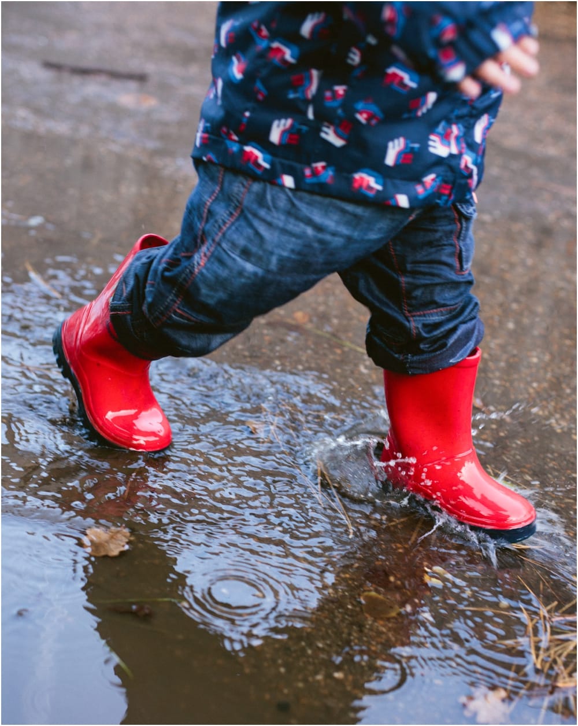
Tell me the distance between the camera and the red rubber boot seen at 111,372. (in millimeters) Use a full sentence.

By my estimate, the red rubber boot seen at 111,372 is 1245 mm from the camera.

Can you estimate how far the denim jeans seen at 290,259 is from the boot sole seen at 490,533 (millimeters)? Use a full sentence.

Between the boot sole seen at 490,533 and the denim jeans seen at 290,259, the distance is 366 mm.

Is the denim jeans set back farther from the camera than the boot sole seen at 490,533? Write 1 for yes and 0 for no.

0

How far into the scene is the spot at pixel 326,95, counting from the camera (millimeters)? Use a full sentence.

In camera coordinates, the spot at pixel 326,95 has a depth of 985 mm.

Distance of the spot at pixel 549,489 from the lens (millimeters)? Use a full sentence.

From where the picture was taken, the spot at pixel 549,489 is about 1328 mm away.

